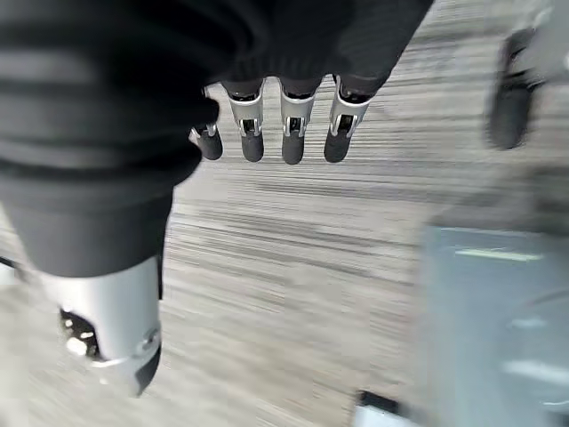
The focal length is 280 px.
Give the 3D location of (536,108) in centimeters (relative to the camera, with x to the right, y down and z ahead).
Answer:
(42.7, -19.0, 44.8)

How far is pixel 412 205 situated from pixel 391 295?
210mm

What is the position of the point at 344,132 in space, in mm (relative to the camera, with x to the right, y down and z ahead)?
(40, -51, 153)

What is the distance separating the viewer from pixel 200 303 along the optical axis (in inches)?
35.63

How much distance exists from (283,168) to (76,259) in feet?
2.034

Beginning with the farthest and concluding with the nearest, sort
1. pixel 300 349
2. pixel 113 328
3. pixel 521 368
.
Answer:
1. pixel 300 349
2. pixel 521 368
3. pixel 113 328

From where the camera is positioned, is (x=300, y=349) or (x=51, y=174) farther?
(x=300, y=349)

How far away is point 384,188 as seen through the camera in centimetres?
57.6

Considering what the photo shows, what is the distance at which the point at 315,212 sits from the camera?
65.7 cm

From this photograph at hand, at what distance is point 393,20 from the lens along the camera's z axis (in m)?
0.076

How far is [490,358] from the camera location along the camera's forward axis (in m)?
0.290

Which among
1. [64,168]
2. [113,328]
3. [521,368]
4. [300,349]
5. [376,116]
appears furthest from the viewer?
[300,349]

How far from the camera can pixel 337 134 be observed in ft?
0.513

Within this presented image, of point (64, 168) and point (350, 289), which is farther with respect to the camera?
point (350, 289)

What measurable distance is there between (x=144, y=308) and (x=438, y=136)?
581mm

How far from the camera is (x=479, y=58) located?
454 millimetres

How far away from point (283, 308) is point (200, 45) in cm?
76.5

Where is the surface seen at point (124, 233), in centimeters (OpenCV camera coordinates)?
(-3.2, 0.1, 6.2)

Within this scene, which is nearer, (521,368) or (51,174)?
(51,174)

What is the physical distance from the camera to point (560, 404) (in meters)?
0.229

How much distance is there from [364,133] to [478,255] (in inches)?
11.72

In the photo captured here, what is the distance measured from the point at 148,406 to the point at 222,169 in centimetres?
112.4

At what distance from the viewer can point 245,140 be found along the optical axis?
0.158 metres
